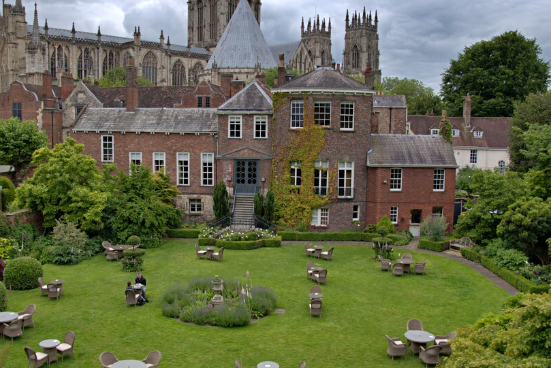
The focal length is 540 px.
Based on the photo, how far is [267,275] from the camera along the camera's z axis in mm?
25068

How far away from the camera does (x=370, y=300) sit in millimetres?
21575

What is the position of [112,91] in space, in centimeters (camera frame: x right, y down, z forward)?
(-1771, -1004, 5736)

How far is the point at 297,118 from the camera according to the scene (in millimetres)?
35027

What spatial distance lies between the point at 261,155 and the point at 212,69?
43.3 metres

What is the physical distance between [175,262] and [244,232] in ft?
18.7

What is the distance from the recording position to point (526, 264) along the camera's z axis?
2484 centimetres

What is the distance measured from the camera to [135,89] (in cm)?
3954

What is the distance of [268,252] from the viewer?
29.8 meters

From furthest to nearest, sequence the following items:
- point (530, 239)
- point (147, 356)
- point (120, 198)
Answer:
1. point (120, 198)
2. point (530, 239)
3. point (147, 356)

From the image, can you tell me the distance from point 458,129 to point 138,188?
3647cm

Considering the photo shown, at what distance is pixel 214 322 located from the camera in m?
18.5

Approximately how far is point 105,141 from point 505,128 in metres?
40.6

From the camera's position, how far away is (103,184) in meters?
32.2

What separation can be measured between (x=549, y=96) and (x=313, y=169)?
84.4ft

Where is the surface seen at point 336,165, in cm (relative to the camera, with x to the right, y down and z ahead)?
(399, -120, 3507)

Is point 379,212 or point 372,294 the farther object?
point 379,212

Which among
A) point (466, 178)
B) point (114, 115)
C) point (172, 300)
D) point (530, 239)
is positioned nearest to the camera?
point (172, 300)

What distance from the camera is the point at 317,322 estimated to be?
19.0 metres

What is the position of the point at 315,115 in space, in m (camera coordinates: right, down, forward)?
(2.60, -4.47, 34.81)

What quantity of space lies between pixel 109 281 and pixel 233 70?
57.1 metres

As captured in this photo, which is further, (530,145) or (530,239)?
(530,145)

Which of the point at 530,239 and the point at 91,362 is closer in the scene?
the point at 91,362
